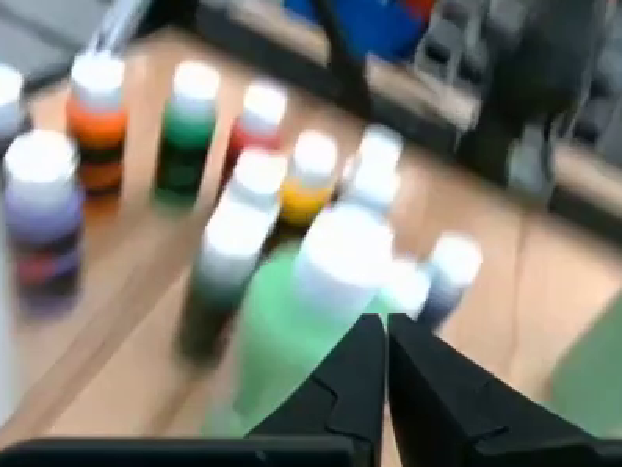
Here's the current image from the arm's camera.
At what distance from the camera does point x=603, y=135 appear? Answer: about 188.8 cm
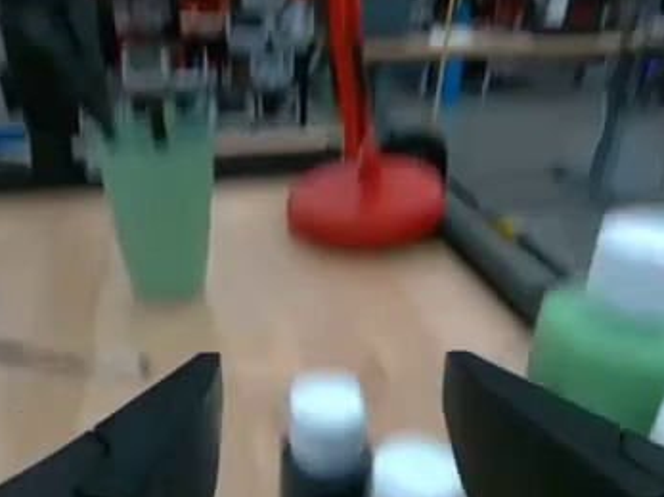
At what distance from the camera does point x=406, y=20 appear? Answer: about 216.8 cm
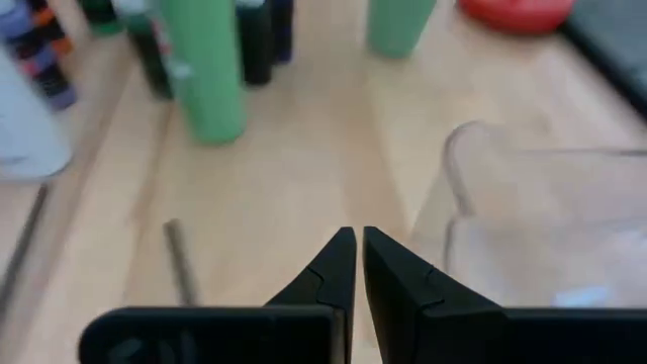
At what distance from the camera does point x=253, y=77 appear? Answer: about 31.3 cm
